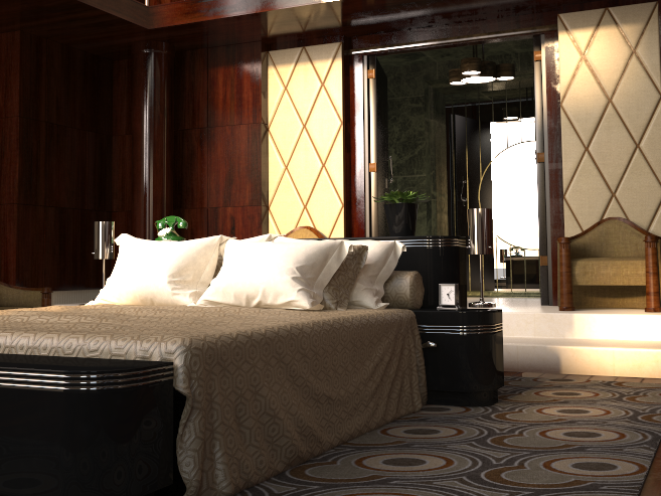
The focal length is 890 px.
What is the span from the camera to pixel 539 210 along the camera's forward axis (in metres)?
5.94

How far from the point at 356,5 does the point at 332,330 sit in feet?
11.3

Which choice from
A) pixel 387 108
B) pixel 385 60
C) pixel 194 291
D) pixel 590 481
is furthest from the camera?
pixel 385 60

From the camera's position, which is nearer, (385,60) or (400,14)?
(400,14)

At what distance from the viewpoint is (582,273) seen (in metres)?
5.21

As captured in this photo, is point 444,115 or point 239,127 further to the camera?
point 444,115

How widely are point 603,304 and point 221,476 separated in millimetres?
3943

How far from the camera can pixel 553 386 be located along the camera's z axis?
4.01 metres

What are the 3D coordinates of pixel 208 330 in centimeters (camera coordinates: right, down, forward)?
(-30, 20, 220)

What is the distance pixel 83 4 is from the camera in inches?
216

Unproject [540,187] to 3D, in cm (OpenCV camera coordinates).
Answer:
(138, -40, 594)

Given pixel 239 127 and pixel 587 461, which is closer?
pixel 587 461

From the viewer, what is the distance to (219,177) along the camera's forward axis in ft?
21.6

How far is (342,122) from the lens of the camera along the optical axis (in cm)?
632

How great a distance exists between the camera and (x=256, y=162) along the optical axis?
21.3ft

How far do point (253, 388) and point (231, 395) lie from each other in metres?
0.10

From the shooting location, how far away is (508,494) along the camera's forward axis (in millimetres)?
2130

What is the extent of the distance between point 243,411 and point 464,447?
0.80 m

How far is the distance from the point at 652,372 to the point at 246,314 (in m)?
2.35

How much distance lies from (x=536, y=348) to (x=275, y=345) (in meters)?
2.53

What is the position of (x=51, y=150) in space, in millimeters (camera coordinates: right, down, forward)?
(-2023, -706, 6347)

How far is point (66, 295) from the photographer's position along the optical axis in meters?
6.52

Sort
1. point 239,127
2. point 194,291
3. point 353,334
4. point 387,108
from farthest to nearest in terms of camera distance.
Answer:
point 387,108 → point 239,127 → point 194,291 → point 353,334
